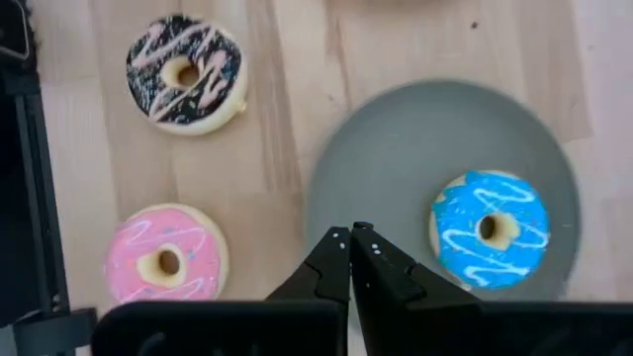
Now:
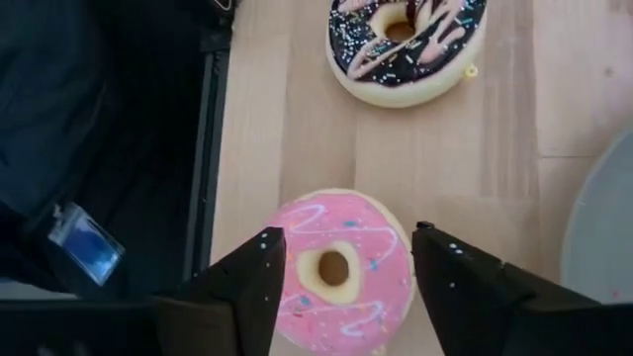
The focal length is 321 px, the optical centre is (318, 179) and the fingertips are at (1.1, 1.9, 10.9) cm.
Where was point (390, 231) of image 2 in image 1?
[199, 229]
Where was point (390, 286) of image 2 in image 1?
[205, 265]
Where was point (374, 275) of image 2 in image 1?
[193, 261]
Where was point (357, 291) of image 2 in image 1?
[185, 274]
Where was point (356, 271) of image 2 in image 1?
[182, 261]
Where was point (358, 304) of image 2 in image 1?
[187, 282]
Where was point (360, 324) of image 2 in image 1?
[191, 295]
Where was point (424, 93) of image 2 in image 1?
[212, 125]
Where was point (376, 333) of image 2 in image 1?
[202, 297]
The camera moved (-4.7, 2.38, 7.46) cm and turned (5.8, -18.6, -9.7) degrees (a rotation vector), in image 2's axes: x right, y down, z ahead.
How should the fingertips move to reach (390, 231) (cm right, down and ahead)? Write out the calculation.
In image 1: (199, 229)
Lens distortion: small
Corrected for the turn = (199, 229) rotated by (-5.8, 18.6, 9.7) degrees = (298, 247)
Disparity in x = 298 − 390 = -92 px
Pixels from centre = 298 − 318 = -20 px
Depth = (focal length × move right − pixels from centre × move ahead) ÷ disparity = (321 × (-4.7) − (-20) × 7.46) ÷ (-92) = (-1508.7 − (-149.2)) ÷ (-92) = -1359.5 ÷ (-92) = 14.8 cm
Right of the camera = (x − centre x) × depth ÷ focal length = (390 − 318) × 14.8 ÷ 321 = 3.3 cm
Down from the camera = (y − centre y) × depth ÷ focal length = (231 − 179) × 14.8 ÷ 321 = 2.4 cm
Offset = (right, down, depth) − fingertips = (3.3, 2.4, 14.8) − (1.1, 1.9, 10.9) = (2.2, 0.5, 3.9) cm
Would the fingertips close on that exact spot? no
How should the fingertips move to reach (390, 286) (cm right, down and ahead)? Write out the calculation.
In image 1: (205, 265)
Lens distortion: small
Corrected for the turn = (205, 265) rotated by (-5.8, 18.6, 9.7) degrees = (297, 283)
Disparity in x = 297 − 390 = -93 px
Pixels from centre = 297 − 318 = -21 px
Depth = (focal length × move right − pixels from centre × move ahead) ÷ disparity = (321 × (-4.7) − (-21) × 7.46) ÷ (-93) = (-1508.7 − (-156.66)) ÷ (-93) = -1352.04 ÷ (-93) = 14.5 cm
Right of the camera = (x − centre x) × depth ÷ focal length = (390 − 318) × 14.5 ÷ 321 = 3.3 cm
Down from the camera = (y − centre y) × depth ÷ focal length = (286 − 179) × 14.5 ÷ 321 = 4.8 cm
Offset = (right, down, depth) − fingertips = (3.3, 4.8, 14.5) − (1.1, 1.9, 10.9) = (2.2, 2.9, 3.6) cm
Would the fingertips close on that exact spot? no
